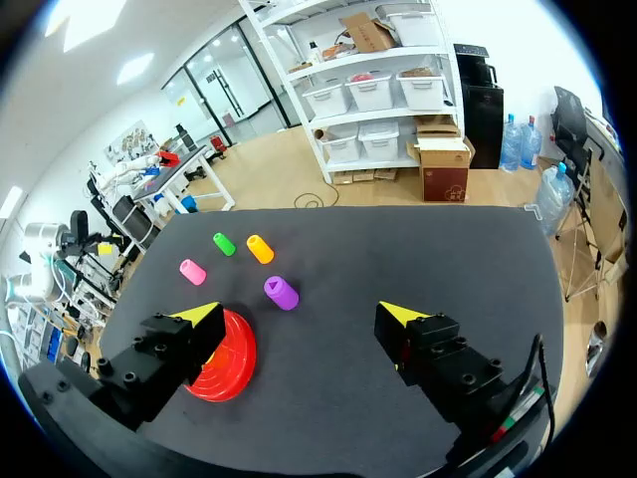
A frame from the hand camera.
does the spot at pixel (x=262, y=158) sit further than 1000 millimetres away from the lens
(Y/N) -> Y
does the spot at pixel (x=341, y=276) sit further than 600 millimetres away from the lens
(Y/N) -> N
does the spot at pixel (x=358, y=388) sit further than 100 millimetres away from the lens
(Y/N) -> Y
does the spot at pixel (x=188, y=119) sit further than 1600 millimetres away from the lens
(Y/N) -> Y
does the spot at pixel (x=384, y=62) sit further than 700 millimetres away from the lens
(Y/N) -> Y
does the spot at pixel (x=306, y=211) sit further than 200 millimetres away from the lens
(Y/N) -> Y
